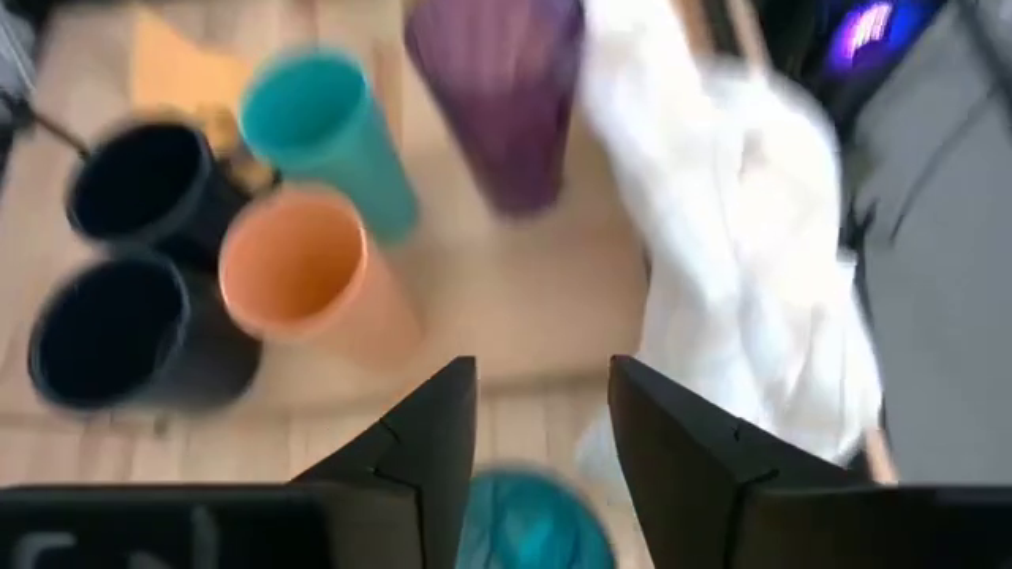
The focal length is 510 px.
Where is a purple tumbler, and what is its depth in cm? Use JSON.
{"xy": [514, 78], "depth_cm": 24.6}
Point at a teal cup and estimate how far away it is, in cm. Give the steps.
Pixel: (310, 117)
Edges: (260, 74), (410, 187)
Size in pixels = sqrt((410 - 260)^2 + (187 - 74)^2) = 188 px
Real size: about 11.7 cm
Depth = focal length * real size / size in pixels = 510 * 11.7 / 188 = 31.7 cm
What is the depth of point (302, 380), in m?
0.38
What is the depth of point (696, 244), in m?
0.23
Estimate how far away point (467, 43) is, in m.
0.28
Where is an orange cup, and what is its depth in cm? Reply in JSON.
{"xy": [310, 290], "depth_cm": 30.8}
